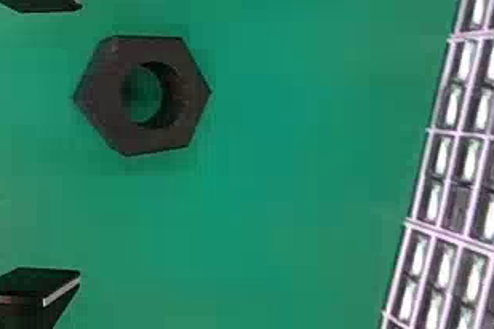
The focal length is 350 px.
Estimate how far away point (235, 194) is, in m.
0.373
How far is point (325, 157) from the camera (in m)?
0.453
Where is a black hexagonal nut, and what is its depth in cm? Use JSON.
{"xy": [159, 53], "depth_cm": 25.4}
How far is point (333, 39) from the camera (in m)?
0.434
